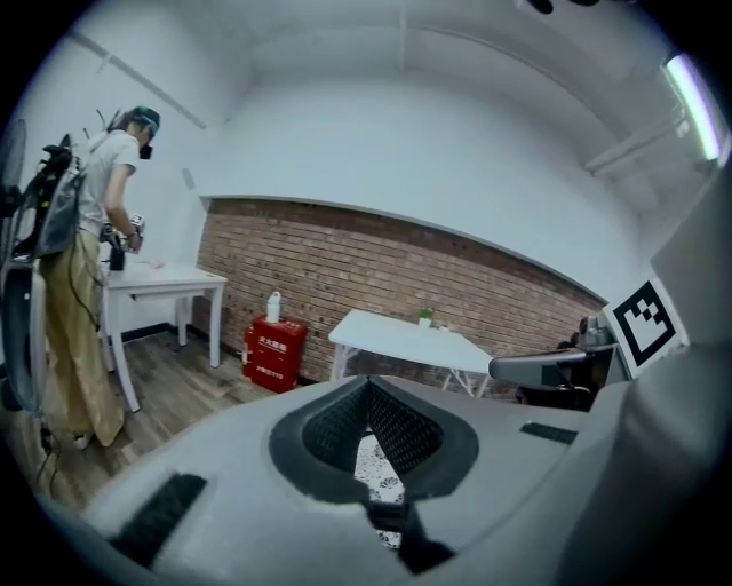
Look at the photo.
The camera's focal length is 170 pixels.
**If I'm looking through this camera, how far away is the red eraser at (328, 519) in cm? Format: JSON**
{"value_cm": null}

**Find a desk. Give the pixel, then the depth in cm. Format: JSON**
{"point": [411, 341], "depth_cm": 78.2}

